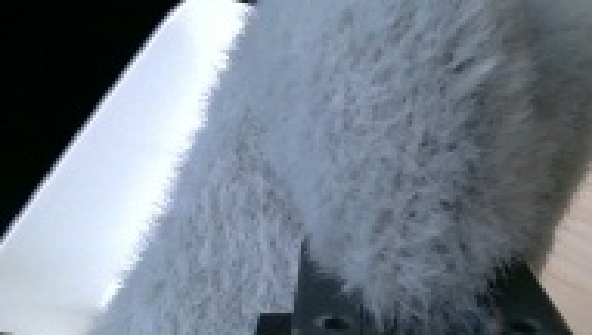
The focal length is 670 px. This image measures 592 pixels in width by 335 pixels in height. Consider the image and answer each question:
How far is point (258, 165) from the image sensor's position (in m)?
0.111

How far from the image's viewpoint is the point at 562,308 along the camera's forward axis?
27.7cm

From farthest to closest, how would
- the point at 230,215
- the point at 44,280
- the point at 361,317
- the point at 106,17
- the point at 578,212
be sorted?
the point at 106,17
the point at 44,280
the point at 578,212
the point at 230,215
the point at 361,317

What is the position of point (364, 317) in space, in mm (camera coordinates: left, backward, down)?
(-9, -88, 20)

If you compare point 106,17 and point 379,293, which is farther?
point 106,17

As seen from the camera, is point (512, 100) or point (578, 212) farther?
point (578, 212)

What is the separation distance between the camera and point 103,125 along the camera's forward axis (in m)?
0.504

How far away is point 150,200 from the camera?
1.751 feet

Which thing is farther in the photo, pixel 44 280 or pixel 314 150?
pixel 44 280

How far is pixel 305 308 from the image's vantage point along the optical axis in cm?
8.2

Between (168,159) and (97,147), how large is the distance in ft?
0.178

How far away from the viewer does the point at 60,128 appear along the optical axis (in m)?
1.082

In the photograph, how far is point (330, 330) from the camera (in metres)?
0.079

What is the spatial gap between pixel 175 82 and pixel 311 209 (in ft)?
1.424

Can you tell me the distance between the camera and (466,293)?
87 millimetres

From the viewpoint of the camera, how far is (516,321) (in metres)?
0.077

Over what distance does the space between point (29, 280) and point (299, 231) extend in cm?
45.0

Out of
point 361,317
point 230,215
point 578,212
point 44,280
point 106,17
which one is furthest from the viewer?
point 106,17

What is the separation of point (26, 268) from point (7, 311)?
0.111 ft

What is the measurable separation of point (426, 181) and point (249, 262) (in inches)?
1.49

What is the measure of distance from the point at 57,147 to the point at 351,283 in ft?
3.511

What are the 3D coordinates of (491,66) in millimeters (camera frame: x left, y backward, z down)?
(-25, -87, -13)

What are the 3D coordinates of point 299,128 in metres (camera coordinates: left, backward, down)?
(-0.001, -0.098, -0.005)
